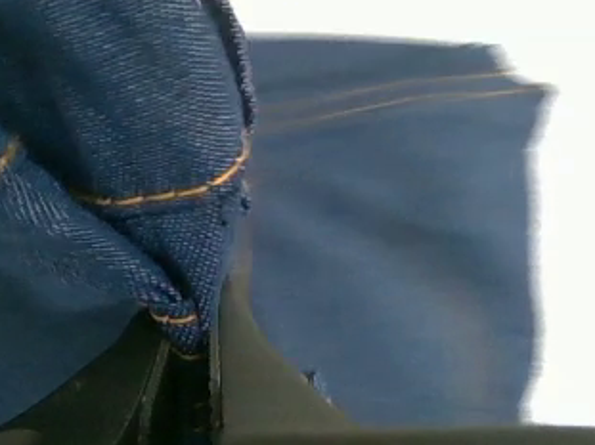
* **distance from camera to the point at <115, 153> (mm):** 111
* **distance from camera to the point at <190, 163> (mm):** 111
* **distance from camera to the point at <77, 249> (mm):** 110
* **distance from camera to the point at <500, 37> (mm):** 333
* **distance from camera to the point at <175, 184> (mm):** 112
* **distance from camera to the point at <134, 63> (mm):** 105
